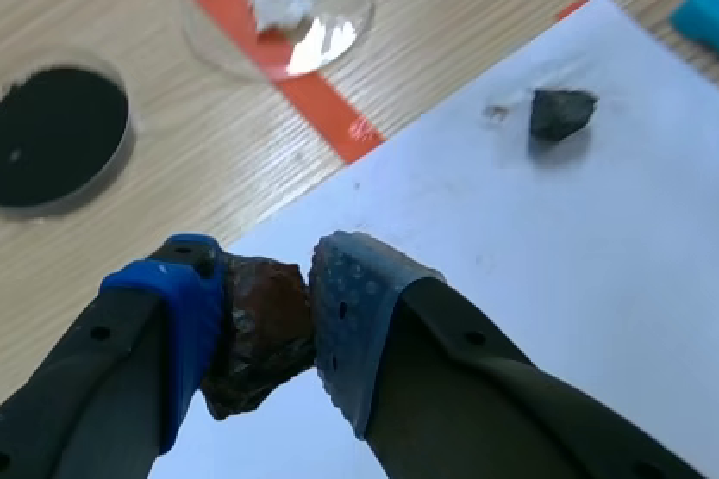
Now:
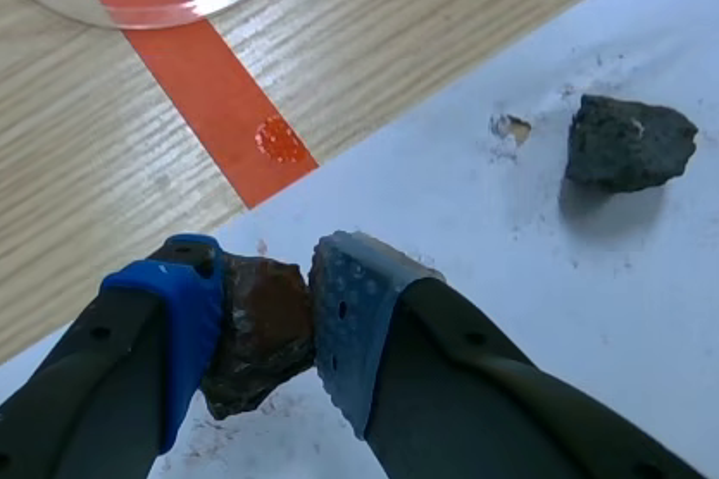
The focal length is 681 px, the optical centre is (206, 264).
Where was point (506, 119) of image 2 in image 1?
[492, 108]
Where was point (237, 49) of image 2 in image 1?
[335, 85]
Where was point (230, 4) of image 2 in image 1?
[329, 61]
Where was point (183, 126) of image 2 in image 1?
[307, 127]
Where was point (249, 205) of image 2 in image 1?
[348, 164]
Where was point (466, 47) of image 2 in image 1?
[467, 72]
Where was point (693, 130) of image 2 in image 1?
[595, 99]
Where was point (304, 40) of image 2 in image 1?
[372, 77]
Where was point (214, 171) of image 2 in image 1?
[327, 148]
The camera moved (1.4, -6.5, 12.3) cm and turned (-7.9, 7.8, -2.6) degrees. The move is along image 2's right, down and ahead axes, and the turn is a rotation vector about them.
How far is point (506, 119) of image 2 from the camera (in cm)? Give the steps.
Match in image 1: (492, 108)
Lens distortion: small
Without the rotation = (492, 108) rotated by (7.9, -7.8, 2.6) degrees = (406, 27)
Disparity in x = 406 - 506 = -100 px
Pixels from centre = 406 - 206 = 200 px
Depth = (focal length * move right - pixels from centre * move ahead) / disparity = (681 * 1.4 - 200 * 12.3) / (-100) = (953.4 - 2460) / (-100) = -1506.6 / (-100) = 15.1 cm
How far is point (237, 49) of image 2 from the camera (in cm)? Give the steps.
Match in image 1: (335, 85)
Lens distortion: small
Without the rotation = (335, 85) rotated by (7.9, -7.8, 2.6) degrees = (255, -12)
Disparity in y = -12 - 49 = -61 px
Pixels from centre = -12 - 264 = -276 px
Depth = (focal length * move down - pixels from centre * move ahead) / disparity = (681 * (-6.5) - (-276) * 12.3) / (-61) = (-4426.5 - (-3394.8)) / (-61) = -1031.7 / (-61) = 16.9 cm
